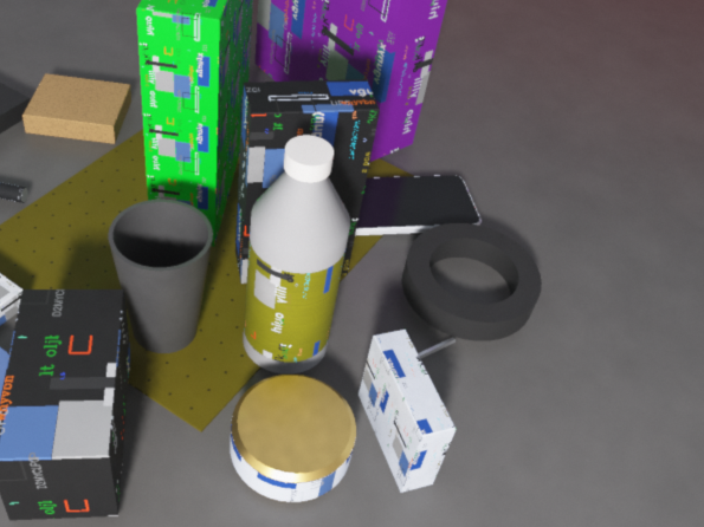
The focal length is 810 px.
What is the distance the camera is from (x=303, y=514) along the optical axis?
53.5cm

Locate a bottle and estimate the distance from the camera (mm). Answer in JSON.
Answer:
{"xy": [295, 261], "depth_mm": 521}

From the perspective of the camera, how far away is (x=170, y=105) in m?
0.588

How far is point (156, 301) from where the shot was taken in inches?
21.76

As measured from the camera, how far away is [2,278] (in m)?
0.608

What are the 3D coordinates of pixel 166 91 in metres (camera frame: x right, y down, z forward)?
(-0.134, -0.124, 0.579)

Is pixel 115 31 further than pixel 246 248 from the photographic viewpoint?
Yes

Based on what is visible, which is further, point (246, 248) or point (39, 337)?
point (246, 248)

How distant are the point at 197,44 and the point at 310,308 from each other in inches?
7.79

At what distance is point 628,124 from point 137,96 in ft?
1.756

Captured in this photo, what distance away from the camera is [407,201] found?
75.4 centimetres

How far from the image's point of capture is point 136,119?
801 millimetres

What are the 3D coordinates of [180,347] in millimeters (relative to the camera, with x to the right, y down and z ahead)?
(-130, 64, 608)

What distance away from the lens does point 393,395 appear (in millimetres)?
539

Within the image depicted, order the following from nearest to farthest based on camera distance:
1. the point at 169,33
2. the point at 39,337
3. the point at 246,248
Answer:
the point at 39,337
the point at 169,33
the point at 246,248

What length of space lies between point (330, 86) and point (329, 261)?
0.437 ft

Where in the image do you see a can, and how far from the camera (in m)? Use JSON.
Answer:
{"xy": [291, 437], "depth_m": 0.534}

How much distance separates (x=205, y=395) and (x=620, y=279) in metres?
0.388

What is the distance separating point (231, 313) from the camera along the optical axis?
2.106 feet
